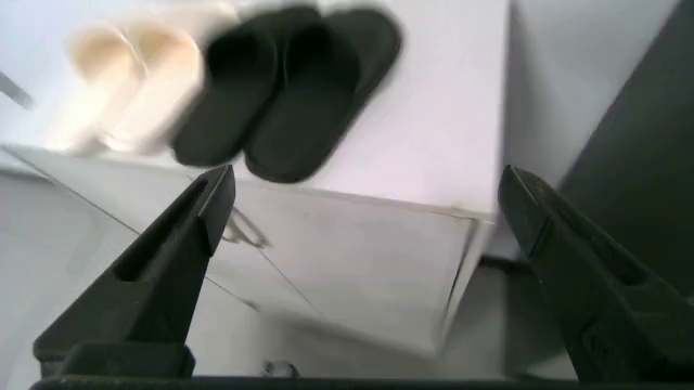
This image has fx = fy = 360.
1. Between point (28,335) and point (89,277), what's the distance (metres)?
I get 0.206 m.
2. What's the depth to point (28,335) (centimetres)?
The camera is 101.5 cm from point (28,335).
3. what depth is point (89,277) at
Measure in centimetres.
It's roughly 108.5 cm from the lens.
